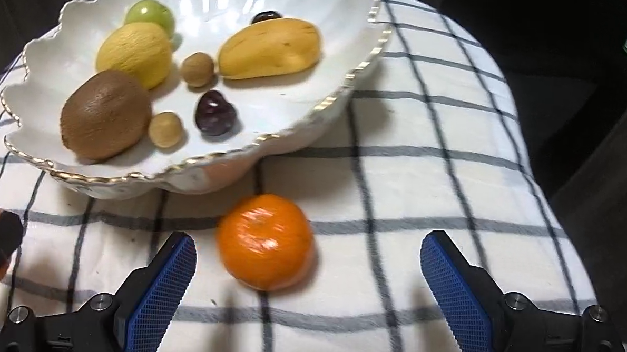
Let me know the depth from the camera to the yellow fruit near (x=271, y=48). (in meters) 0.212
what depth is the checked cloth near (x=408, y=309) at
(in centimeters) 14.2
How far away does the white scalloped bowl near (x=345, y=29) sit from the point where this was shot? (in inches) 9.0
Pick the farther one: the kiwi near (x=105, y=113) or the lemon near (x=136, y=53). lemon
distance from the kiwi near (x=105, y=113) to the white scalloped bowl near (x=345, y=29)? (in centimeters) 17.2
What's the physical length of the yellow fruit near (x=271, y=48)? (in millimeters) 72
